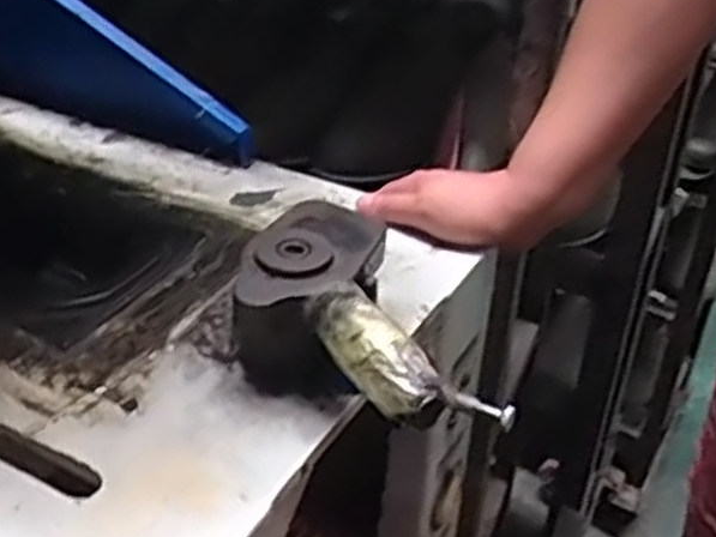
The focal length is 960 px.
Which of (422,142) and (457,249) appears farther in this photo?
(422,142)

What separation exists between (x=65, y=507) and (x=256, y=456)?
0.323 feet

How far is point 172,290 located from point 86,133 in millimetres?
255

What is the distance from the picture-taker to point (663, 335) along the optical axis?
147.8 cm

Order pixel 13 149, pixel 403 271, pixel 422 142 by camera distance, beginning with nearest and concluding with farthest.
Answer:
pixel 403 271 < pixel 13 149 < pixel 422 142

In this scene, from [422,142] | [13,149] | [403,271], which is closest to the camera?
[403,271]

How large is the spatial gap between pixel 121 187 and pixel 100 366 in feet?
0.709

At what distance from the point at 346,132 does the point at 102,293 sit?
1.602 feet

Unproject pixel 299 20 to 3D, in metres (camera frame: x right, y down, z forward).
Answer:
(-0.070, -0.287, 1.106)

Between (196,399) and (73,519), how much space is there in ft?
0.338

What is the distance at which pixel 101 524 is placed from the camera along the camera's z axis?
451 millimetres

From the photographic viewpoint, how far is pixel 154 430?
0.507m

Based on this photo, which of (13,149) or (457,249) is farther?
(13,149)

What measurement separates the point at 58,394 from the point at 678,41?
0.466 metres

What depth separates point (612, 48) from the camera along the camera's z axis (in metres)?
0.656

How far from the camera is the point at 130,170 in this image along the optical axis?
0.748 metres

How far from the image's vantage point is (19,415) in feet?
1.659

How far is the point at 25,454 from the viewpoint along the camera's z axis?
1.604ft

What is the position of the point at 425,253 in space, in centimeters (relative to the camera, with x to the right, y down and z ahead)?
(4.4, -1.1, 66.9)

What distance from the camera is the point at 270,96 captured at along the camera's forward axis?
3.529ft

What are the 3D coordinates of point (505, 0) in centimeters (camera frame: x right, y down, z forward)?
(15.1, -28.1, 102.4)

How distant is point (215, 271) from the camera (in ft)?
2.074
